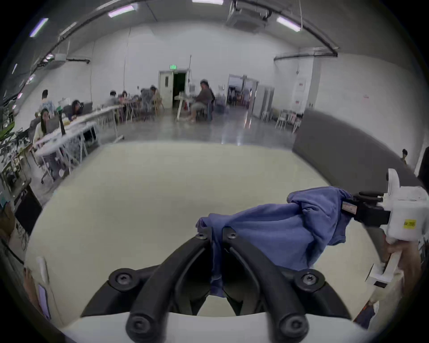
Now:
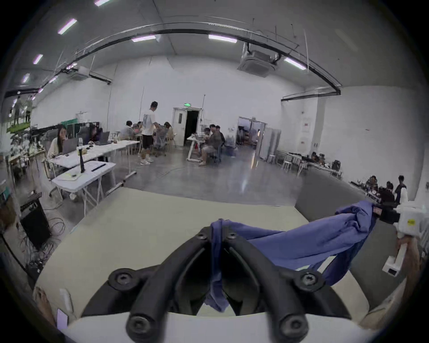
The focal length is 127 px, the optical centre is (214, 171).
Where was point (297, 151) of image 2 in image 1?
[291, 109]
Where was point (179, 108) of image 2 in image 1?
[165, 71]
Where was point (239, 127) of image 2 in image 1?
[230, 87]
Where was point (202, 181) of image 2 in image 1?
[193, 137]
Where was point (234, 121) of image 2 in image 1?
[224, 80]
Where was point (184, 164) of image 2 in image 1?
[173, 125]
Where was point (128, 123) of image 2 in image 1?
[112, 93]
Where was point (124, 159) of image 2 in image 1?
[111, 129]
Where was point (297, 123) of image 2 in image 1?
[291, 82]
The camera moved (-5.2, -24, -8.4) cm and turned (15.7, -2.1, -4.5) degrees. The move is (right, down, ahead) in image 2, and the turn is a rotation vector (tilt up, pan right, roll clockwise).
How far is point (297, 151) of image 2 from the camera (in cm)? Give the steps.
In image 1: (291, 109)
Lens distortion: too large to triangulate
Estimated depth ≈ 696.3 cm
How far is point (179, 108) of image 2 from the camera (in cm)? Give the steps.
In image 1: (165, 71)
Lens distortion: too large to triangulate
Estimated depth ≈ 593.2 cm
